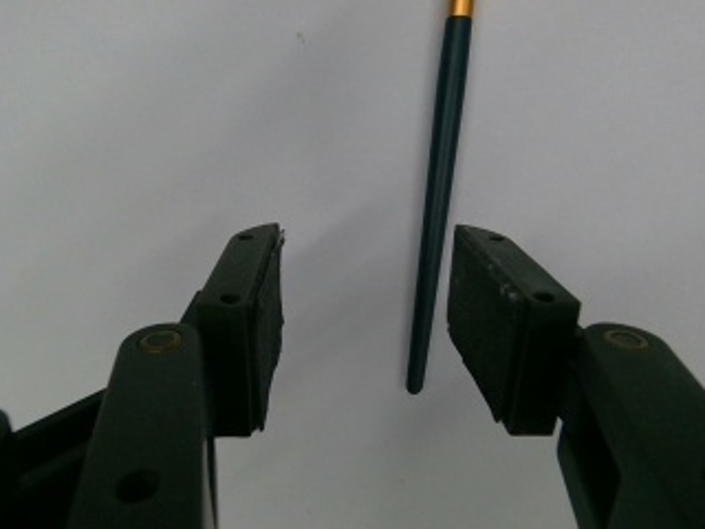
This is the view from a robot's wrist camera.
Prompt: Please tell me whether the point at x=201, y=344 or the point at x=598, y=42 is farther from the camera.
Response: the point at x=598, y=42

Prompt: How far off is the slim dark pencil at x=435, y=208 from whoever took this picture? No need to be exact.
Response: 14 cm

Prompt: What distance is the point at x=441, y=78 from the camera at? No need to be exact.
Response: 14 cm

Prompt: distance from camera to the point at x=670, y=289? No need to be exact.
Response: 14 cm

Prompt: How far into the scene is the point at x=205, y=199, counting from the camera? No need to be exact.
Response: 15 cm

